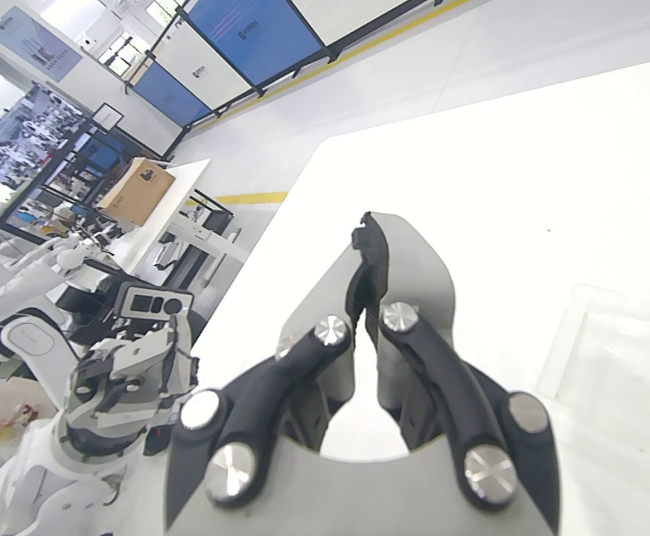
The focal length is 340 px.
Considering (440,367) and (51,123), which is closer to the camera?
(440,367)

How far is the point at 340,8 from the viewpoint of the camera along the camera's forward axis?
95.87 inches

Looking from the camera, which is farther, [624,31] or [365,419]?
[624,31]

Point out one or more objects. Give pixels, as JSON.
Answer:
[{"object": "clear sheet", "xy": [636, 344]}]

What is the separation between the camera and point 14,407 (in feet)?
5.315

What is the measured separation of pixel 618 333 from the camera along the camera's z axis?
0.231 meters

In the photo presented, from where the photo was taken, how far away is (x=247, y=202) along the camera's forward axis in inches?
110.04

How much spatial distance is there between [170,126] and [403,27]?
393.2 centimetres

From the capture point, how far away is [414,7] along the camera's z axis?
2.176 meters

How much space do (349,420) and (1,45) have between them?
18.896 feet

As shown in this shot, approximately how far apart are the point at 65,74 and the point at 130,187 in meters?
3.839

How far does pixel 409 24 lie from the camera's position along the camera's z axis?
223.2 cm

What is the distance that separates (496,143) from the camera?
0.399 meters

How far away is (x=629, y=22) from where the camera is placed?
0.999 meters

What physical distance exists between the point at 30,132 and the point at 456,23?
184.99 inches

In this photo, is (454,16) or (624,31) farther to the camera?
(454,16)

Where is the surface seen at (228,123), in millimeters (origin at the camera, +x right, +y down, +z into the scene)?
(-1126, -1805, 4233)

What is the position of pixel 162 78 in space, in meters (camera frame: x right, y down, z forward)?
(-1.910, -2.343, 4.324)
